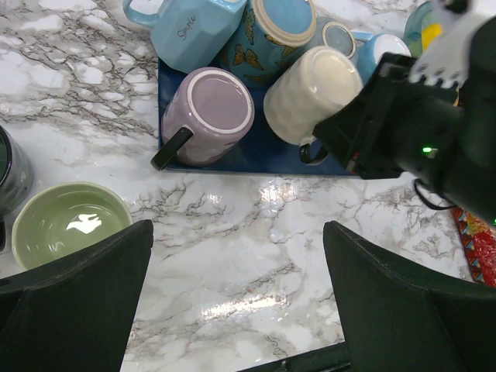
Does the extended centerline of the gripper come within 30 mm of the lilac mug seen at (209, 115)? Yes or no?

no

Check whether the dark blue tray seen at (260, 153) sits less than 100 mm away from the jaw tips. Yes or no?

no

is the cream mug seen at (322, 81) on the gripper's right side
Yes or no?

yes

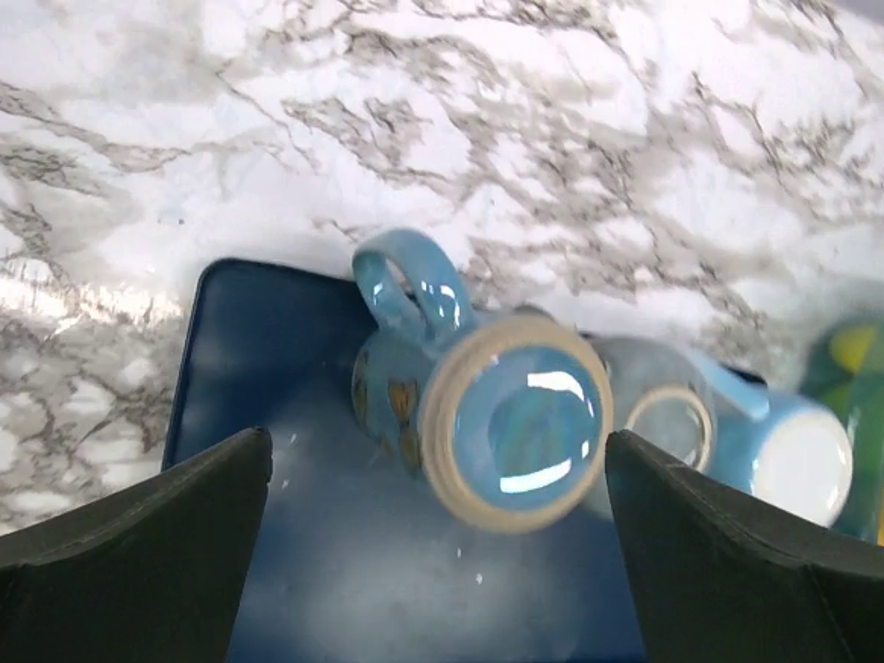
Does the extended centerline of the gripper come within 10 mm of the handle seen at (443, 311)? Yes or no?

no

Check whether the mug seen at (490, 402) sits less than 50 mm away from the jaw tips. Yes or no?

no

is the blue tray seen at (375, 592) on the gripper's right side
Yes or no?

no

